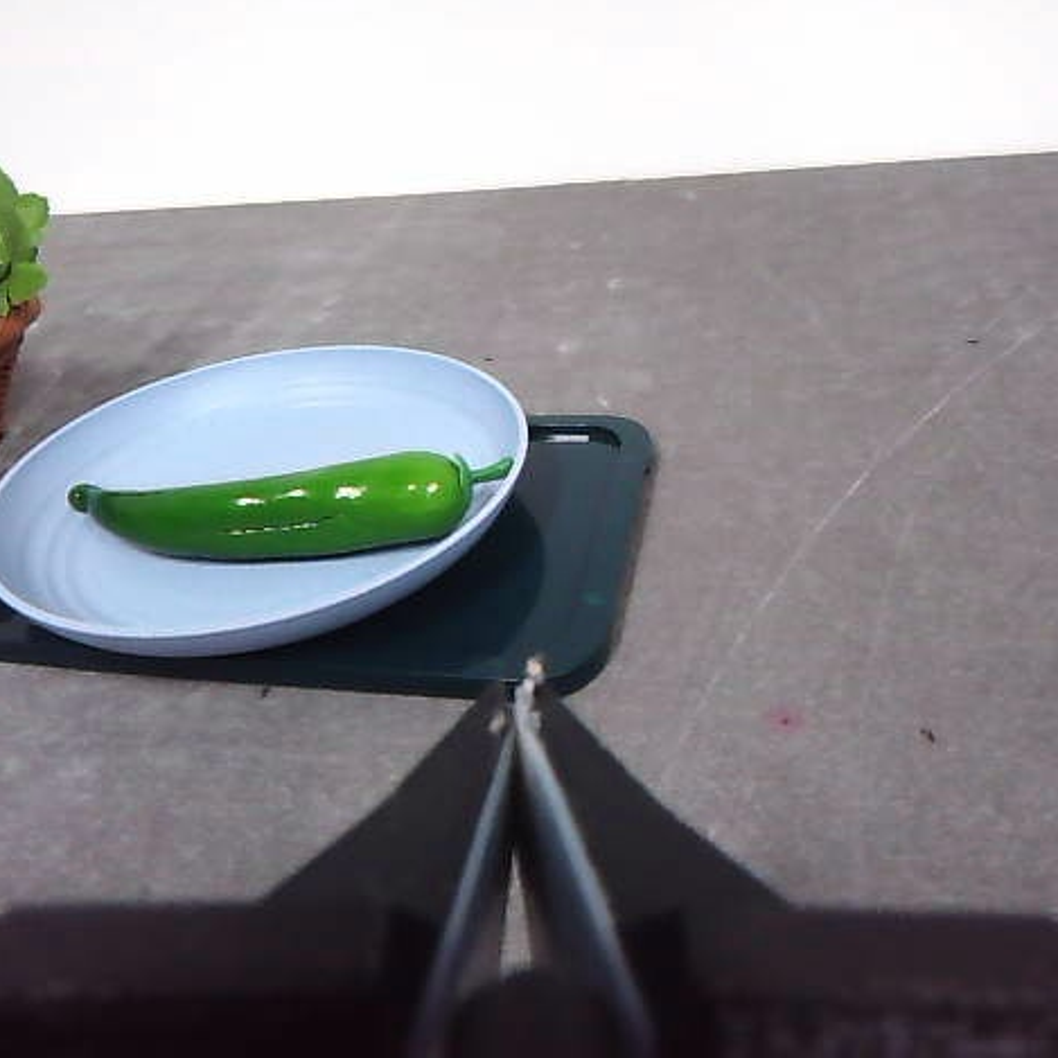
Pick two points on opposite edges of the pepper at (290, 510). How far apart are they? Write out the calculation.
True size ≈ 13.4 cm
Opposite edges: (107, 529), (471, 493)
Size in pixels = √((471 - 107)² + (529 - 493)²) = 366 px
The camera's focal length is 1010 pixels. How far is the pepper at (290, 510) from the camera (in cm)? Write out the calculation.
Distance = focal length · true size / size in pixels = 1010 · 13.4 / 366 = 37.0 cm
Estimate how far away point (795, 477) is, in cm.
38.3
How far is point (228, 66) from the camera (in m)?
0.719
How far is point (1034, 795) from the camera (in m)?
0.254
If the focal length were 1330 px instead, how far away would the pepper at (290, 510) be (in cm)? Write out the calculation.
Distance = focal length · true size / size in pixels = 1330 · 13.4 / 366 = 48.7 cm
